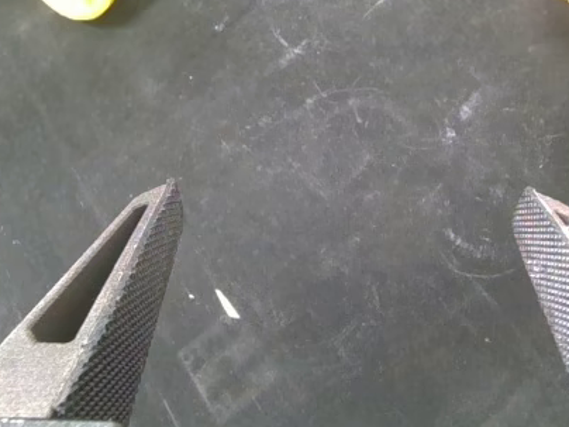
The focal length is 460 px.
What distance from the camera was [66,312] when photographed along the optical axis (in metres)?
0.098

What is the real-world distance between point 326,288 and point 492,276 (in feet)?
0.291

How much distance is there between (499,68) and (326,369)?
0.197 metres

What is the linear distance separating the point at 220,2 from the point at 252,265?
7.73 inches

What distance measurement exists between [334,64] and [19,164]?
9.90 inches

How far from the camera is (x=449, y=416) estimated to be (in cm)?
21.9

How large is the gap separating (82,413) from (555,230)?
0.347 ft

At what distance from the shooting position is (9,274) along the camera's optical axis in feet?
1.107

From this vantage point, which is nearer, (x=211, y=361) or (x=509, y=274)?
(x=509, y=274)

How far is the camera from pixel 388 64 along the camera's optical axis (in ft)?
0.921

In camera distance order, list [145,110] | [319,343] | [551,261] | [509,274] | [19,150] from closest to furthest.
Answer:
1. [551,261]
2. [509,274]
3. [319,343]
4. [145,110]
5. [19,150]

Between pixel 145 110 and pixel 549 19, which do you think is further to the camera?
pixel 145 110

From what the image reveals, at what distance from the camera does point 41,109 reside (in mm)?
369

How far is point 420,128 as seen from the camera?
0.263 m

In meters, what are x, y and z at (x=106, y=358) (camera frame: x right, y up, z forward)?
(-0.035, -0.029, 0.092)

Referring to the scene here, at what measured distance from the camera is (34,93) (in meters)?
0.376

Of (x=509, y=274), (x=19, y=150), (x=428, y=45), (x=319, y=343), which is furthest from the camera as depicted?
(x=19, y=150)

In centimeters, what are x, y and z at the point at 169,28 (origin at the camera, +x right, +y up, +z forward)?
(-8.4, 13.6, 34.7)

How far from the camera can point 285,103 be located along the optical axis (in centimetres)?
29.7

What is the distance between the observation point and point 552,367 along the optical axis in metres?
0.209

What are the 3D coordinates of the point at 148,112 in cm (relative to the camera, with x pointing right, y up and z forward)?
(-9.6, 7.2, 33.3)

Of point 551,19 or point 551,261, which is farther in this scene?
point 551,19

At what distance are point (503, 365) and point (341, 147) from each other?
0.149 meters
